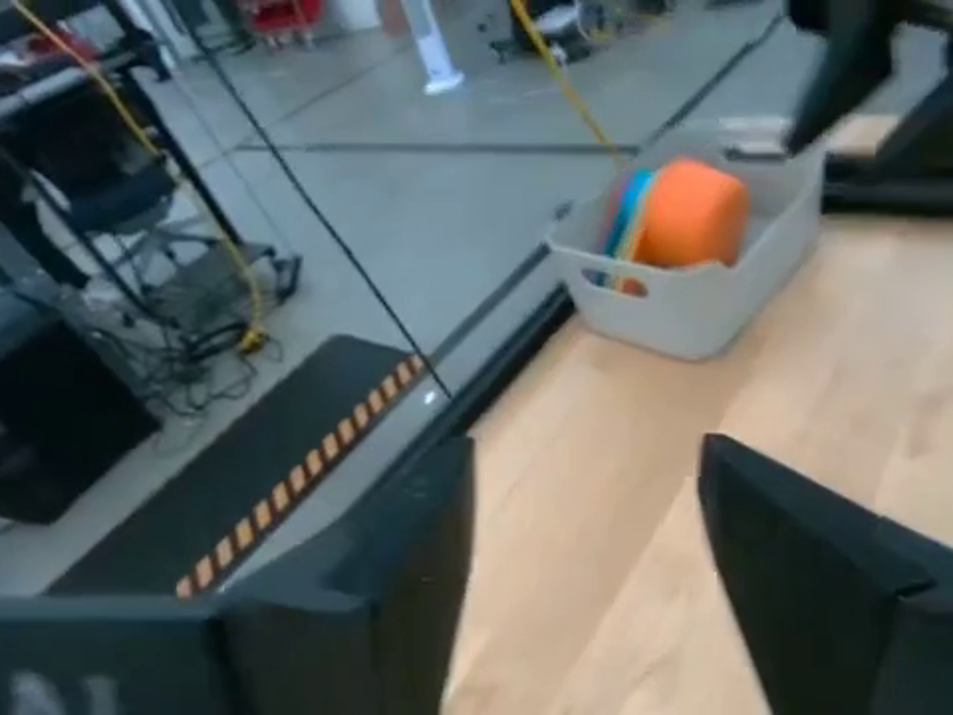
Prompt: Where, right or left, would the orange measuring cup be in a top-bottom flipped copy of the picture?
(a) left
(b) right
Response: (b)

Prompt: Hit the basket seen at [709, 304] from its right side, as seen in the image: would it move toward the picture's middle?
(a) no
(b) yes
Response: (b)

